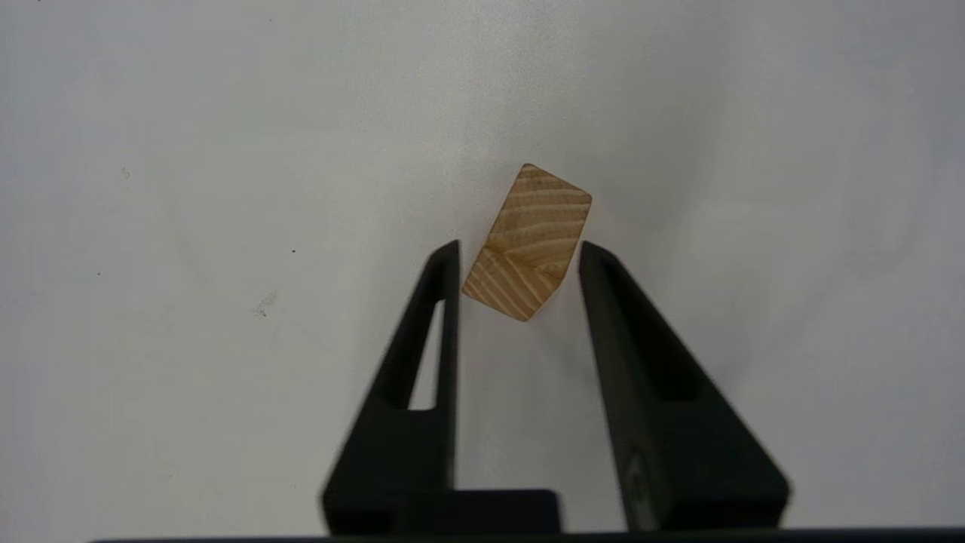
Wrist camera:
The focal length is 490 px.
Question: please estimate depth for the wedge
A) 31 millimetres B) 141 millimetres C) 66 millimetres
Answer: B

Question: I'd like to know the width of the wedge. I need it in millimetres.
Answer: 25 millimetres

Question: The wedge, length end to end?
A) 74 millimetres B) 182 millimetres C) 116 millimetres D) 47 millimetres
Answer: D

